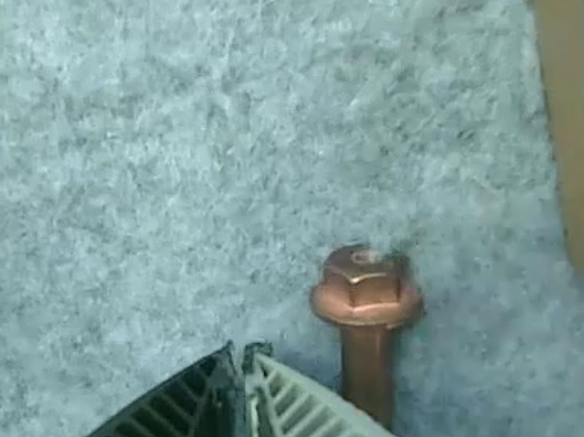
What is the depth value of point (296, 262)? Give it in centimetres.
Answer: Maybe 13.4 cm.
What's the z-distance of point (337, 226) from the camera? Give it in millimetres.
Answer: Roughly 132 mm from the viewpoint.
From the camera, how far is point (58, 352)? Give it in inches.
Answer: Estimated at 5.4 in.
